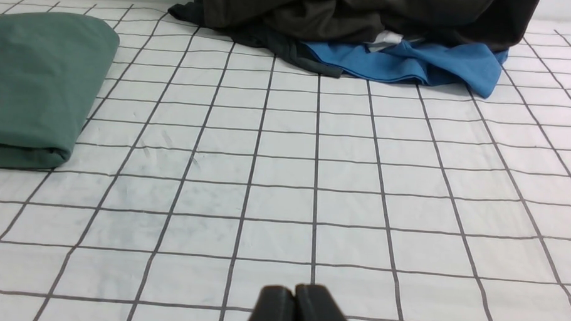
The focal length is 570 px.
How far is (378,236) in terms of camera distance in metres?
0.368

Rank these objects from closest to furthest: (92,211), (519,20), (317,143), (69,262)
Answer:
(69,262) < (92,211) < (317,143) < (519,20)

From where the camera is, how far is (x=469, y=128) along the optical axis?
49.6 centimetres

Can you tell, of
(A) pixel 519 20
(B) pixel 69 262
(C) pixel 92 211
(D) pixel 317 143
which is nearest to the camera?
(B) pixel 69 262

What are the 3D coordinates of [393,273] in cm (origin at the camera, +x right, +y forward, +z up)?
(6.4, 33.8, -6.7)

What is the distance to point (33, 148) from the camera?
1.359 feet

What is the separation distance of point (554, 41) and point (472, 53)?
0.182m

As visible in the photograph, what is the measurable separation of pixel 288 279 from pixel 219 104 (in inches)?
9.12

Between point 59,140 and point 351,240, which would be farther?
point 59,140

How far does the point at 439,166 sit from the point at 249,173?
14.7 centimetres

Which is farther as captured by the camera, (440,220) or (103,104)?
(103,104)

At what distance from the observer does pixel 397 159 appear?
449 millimetres

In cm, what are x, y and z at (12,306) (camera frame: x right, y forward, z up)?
(-14.7, 30.4, -7.9)

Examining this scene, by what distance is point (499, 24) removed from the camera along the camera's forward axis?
1.948 ft

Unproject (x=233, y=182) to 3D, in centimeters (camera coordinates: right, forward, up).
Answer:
(-3.8, 41.3, -1.6)

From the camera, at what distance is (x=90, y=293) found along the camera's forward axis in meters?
0.315

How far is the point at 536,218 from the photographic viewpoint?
1.281 feet

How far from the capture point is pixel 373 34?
1.954ft

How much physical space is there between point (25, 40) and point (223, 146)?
20.1 cm

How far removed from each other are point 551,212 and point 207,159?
251 millimetres

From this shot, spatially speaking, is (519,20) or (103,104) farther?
(519,20)

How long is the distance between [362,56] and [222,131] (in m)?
0.194

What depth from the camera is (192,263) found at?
33.8 cm
